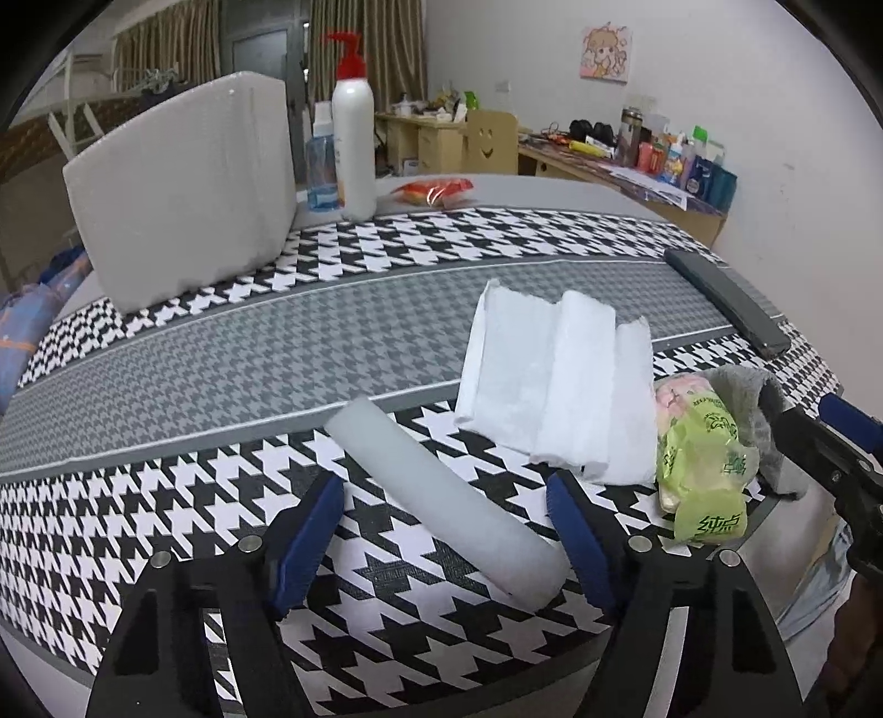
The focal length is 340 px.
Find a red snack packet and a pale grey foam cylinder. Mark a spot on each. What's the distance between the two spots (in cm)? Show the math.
Red snack packet: pixel (434, 191), depth ≈ 31.4 cm
Pale grey foam cylinder: pixel (442, 497), depth ≈ 11.4 cm
Gap across the image ≈ 24.1 cm
Depth gap = 31.4 - 11.4 = 20.0 cm
Straight-line distance = √(gap across the image² + depth gap²) = √(24.1² + 20.0²) = 31.3 cm
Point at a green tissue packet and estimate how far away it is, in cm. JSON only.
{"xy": [701, 470], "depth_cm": 9.4}
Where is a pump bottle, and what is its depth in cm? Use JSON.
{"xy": [354, 138], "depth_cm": 23.3}
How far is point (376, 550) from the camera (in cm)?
10.7
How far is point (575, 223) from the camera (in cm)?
32.6
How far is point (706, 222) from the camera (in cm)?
70.8
